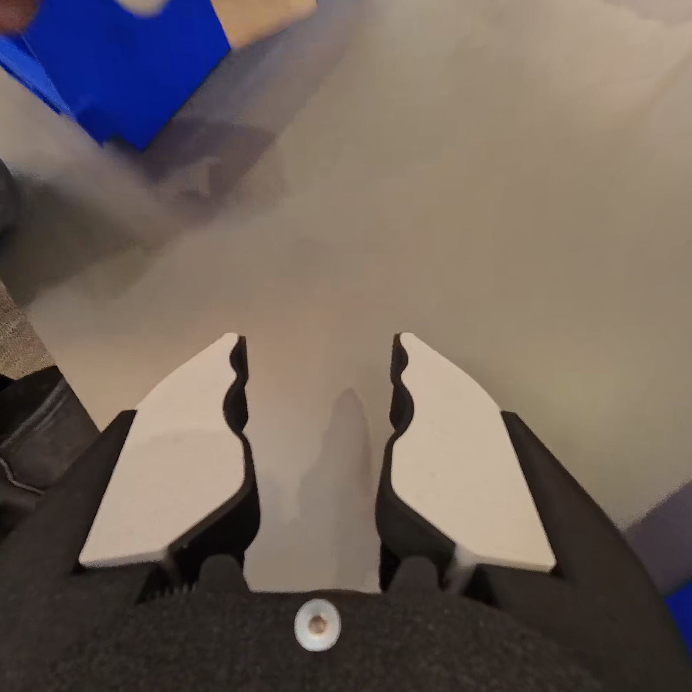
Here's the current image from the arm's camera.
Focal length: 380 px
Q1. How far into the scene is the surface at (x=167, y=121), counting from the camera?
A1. 0.298 m

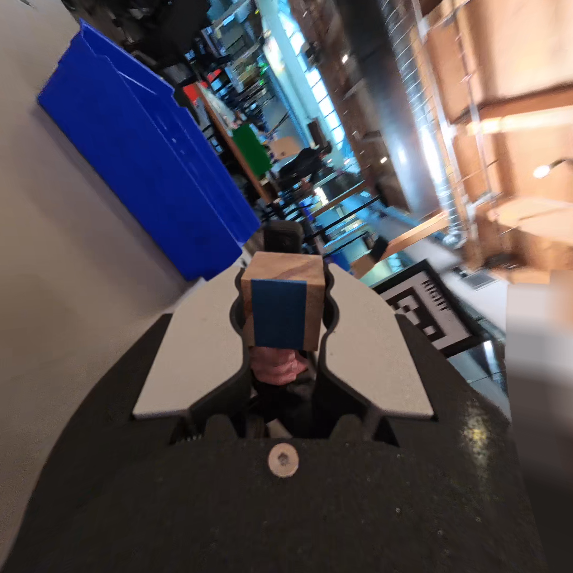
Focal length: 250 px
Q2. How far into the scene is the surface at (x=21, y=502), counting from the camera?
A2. 0.134 m

